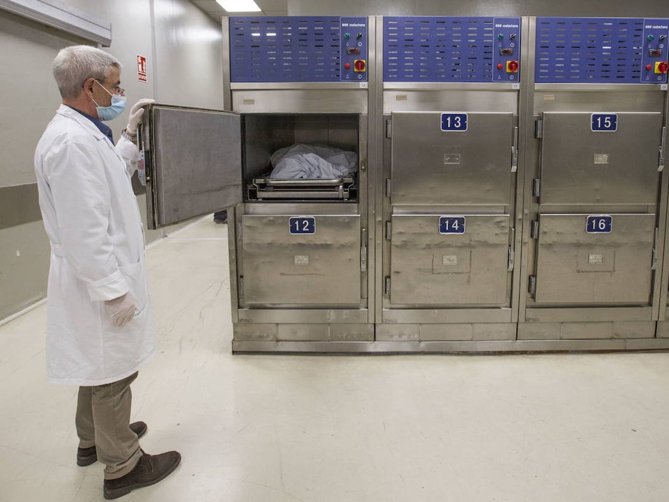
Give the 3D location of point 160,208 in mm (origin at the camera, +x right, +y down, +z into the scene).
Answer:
(-589, -145, 1932)

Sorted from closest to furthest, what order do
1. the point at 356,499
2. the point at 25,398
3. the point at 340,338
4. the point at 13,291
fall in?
1. the point at 356,499
2. the point at 25,398
3. the point at 340,338
4. the point at 13,291

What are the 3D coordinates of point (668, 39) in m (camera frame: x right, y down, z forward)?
(1.82, -1.15, 3.07)

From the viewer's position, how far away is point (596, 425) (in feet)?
8.18

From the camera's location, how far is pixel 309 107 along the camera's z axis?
309cm

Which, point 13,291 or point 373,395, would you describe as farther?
point 13,291

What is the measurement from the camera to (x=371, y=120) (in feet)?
10.2

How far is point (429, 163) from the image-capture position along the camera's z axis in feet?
10.1

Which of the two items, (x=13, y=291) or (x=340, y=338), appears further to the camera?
(x=13, y=291)

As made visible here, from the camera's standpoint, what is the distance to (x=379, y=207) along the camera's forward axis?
319 centimetres

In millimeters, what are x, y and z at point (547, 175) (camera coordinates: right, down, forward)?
(1177, -418, 3123)

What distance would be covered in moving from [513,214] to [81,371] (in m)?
2.34

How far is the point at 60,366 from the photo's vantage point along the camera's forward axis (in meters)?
1.91

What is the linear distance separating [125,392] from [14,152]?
2.72 meters

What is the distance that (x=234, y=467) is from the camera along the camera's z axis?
2214 mm

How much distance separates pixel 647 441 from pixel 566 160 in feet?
4.92

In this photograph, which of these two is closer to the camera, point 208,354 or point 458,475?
point 458,475

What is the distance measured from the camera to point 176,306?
4237mm

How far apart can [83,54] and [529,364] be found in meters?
2.64

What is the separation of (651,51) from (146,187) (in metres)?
2.77

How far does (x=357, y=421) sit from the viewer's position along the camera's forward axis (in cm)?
256

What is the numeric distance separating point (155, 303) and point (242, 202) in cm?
159

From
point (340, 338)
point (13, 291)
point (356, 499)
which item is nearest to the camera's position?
point (356, 499)
